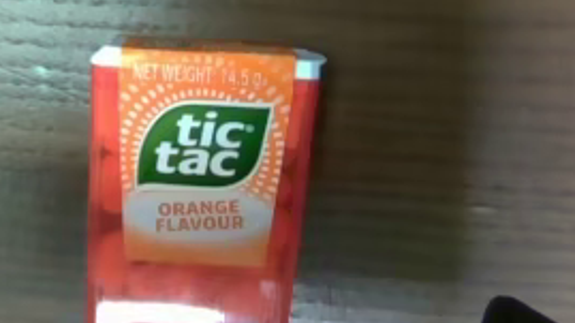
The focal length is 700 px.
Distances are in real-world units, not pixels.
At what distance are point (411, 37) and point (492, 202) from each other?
0.04 m

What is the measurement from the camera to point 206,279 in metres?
0.13

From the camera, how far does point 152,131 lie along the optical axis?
0.375 ft

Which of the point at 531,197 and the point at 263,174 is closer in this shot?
the point at 263,174

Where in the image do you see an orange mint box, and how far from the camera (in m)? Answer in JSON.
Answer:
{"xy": [201, 221], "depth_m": 0.121}

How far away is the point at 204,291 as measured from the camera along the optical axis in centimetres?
12.7

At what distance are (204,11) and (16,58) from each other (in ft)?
0.12

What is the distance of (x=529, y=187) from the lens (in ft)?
0.46

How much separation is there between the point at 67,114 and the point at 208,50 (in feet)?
0.10

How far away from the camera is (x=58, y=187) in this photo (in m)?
0.13

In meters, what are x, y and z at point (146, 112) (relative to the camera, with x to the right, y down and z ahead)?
(-0.024, -0.008, 0.113)

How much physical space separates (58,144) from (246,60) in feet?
0.13

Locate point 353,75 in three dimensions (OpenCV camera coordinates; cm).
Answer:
(1.2, -1.6, 12.9)

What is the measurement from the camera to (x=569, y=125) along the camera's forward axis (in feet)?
0.45

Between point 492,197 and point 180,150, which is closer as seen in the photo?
point 180,150

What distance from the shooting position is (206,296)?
128 mm

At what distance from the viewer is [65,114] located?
0.12 m
